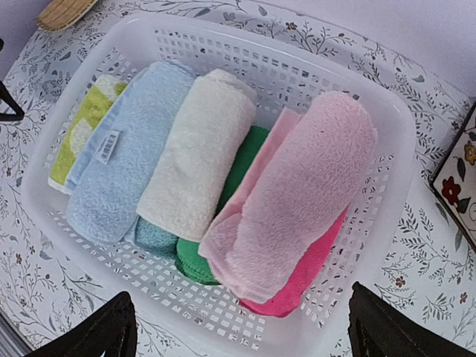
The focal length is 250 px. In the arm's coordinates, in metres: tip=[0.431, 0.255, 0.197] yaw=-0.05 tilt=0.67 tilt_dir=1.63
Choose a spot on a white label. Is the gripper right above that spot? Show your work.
White label: at (105, 152)
Spot straight below the gripper: (250, 279)
Offset right in the image ≈ -0.124 m
Offset up in the image ≈ 0.098 m
Image right, in the arm's axes = (cos(yaw), sin(yaw)) = (cos(-0.05), sin(-0.05)) = (0.999, -0.050)
Image up, in the arm's axes = (-sin(yaw), cos(yaw)) = (0.050, 0.999)
Move = offset right × image right + offset up × image up = -0.124 × (0.999, -0.050) + 0.098 × (0.050, 0.999) = (-0.119, 0.104) m
Target = tip + move = (0.431, 0.255) + (-0.119, 0.104) = (0.312, 0.359) m
Distance to move = √((-0.119)² + 0.104²) = 0.158 m
Lined up (within 0.02 m)? 0.158 ≥ 0.02, so no
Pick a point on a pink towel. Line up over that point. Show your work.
Pink towel: at (311, 178)
Spot straight below the gripper: (250, 279)
Offset right in the image ≈ 0.042 m
Offset up in the image ≈ 0.063 m
Image right, in the arm's axes = (cos(yaw), sin(yaw)) = (cos(-0.05), sin(-0.05)) = (0.999, -0.050)
Image up, in the arm's axes = (-sin(yaw), cos(yaw)) = (0.050, 0.999)
Move = offset right × image right + offset up × image up = 0.042 × (0.999, -0.050) + 0.063 × (0.050, 0.999) = (0.045, 0.061) m
Target = tip + move = (0.431, 0.255) + (0.045, 0.061) = (0.476, 0.316) m
Distance to move = √(0.045² + 0.061²) = 0.076 m
Lined up before moving (within 0.02 m)? 0.076 ≥ 0.02, so no
